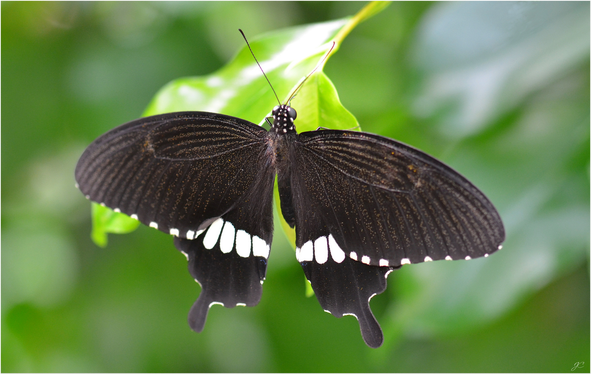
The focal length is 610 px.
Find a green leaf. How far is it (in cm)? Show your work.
Position in the image: (249, 78)
Edge pixels: (144, 114), (348, 20)
Apparent size = √((348 - 144)² + (114 - 20)²) = 225 px
Physical size ≈ 4.8 cm
Distance from the camera = focal length · physical size / apparent size = 610 · 4.8 / 225 = 13.0 cm
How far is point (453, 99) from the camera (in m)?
0.16
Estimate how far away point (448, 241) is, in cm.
10.9
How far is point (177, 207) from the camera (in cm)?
12.5
